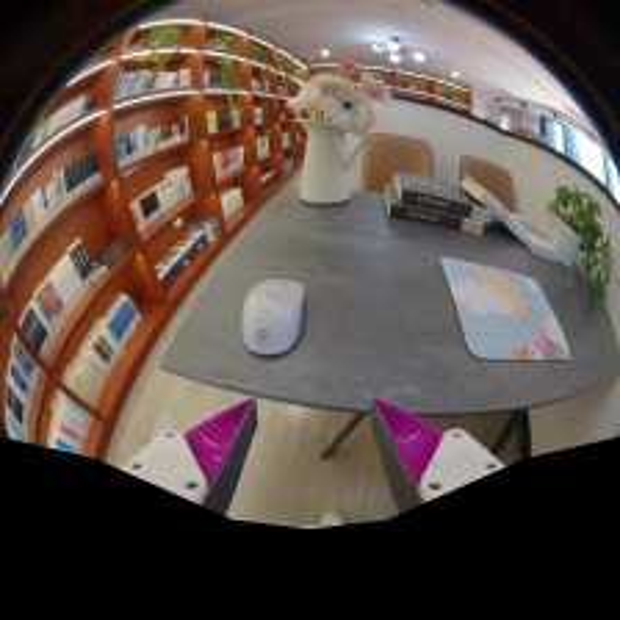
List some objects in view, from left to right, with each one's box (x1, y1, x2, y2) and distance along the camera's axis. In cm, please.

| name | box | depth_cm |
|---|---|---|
| black book | [138, 191, 161, 219] | 112.8 |
| white computer mouse | [241, 280, 304, 354] | 24.6 |
| white pitcher vase | [299, 119, 352, 205] | 48.2 |
| brown chair | [363, 133, 435, 191] | 109.8 |
| black book | [385, 185, 484, 235] | 46.8 |
| black book | [393, 172, 493, 221] | 44.8 |

